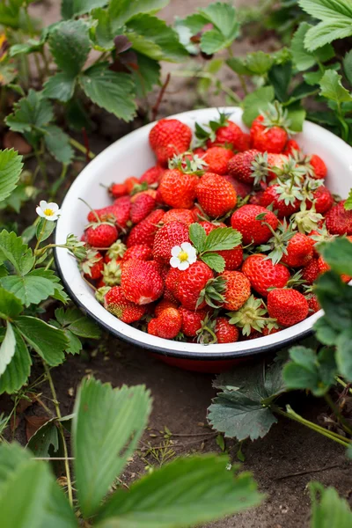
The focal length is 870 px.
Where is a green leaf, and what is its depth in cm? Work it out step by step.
Location: (181, 495)
Opposite edges: (99, 517), (253, 481)
Span in pixels = √((253 − 99)² + (517 − 481)²) = 158 px
Real span ≈ 8.9 cm
Distance = focal length × real span ÷ span in pixels = 870 × 8.9 ÷ 158 = 49.0 cm
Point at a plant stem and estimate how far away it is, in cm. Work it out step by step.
Location: (62, 434)
Opposite edges: (44, 362), (72, 504)
Span in pixels = √((72 − 44)² + (504 − 362)²) = 145 px
Real span ≈ 11.0 cm
Distance = focal length × real span ÷ span in pixels = 870 × 11.0 ÷ 145 = 66.0 cm
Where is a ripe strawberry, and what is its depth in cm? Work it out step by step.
Location: (253, 224)
Opposite edges: (231, 216), (275, 230)
Span in pixels = √((275 − 231)² + (230 − 216)²) = 46 px
Real span ≈ 3.3 cm
Distance = focal length × real span ÷ span in pixels = 870 × 3.3 ÷ 46 = 62.4 cm
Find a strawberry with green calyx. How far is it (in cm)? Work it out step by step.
Location: (271, 129)
Opposite edges: (263, 151), (279, 103)
Span in pixels = √((279 − 263)² + (151 − 103)²) = 51 px
Real span ≈ 4.1 cm
Distance = focal length × real span ÷ span in pixels = 870 × 4.1 ÷ 51 = 69.9 cm
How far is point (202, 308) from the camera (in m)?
0.630
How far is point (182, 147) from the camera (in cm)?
71.7
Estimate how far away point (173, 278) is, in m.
0.625
